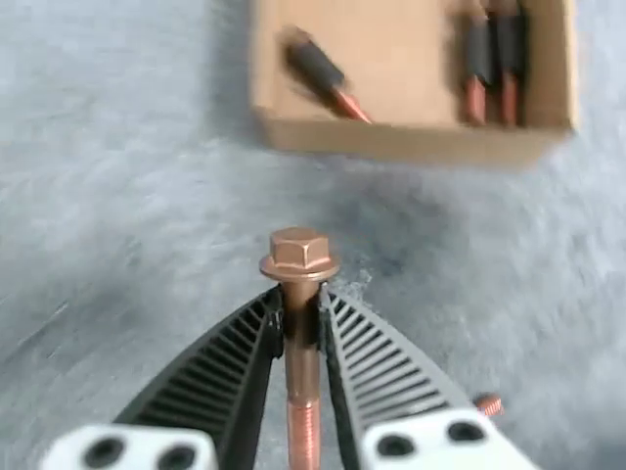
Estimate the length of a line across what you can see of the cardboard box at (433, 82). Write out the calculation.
Real span ≈ 15.8 cm
Edge pixels: (251, 82), (575, 82)
Span in pixels = 575 − 251 = 324 px
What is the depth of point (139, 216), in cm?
25.7
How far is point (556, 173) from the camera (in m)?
0.253
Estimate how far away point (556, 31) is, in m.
0.228
